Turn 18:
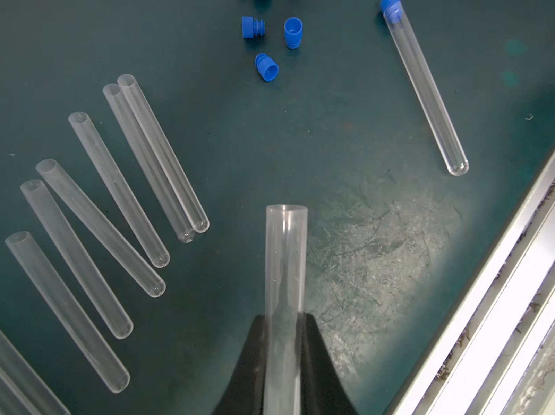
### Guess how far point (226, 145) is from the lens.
20.3 centimeters

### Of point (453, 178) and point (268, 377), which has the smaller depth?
point (268, 377)

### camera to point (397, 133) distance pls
19.5 centimeters

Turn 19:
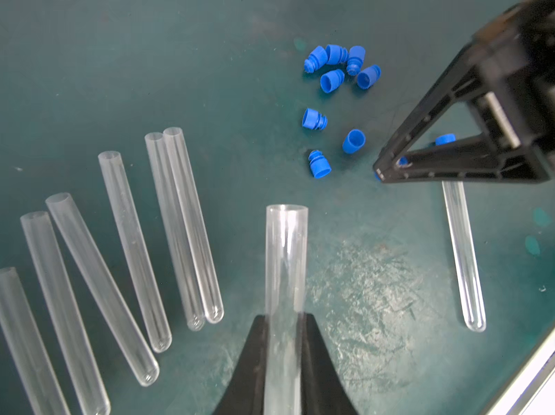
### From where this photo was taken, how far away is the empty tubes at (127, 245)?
18.5 centimeters

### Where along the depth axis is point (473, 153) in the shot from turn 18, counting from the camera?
18.8 centimeters

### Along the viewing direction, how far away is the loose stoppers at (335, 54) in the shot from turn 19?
21.0 centimeters

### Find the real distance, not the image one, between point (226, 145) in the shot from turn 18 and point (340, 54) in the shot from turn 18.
12.9 centimeters

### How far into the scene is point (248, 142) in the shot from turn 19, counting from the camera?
20.5 centimeters

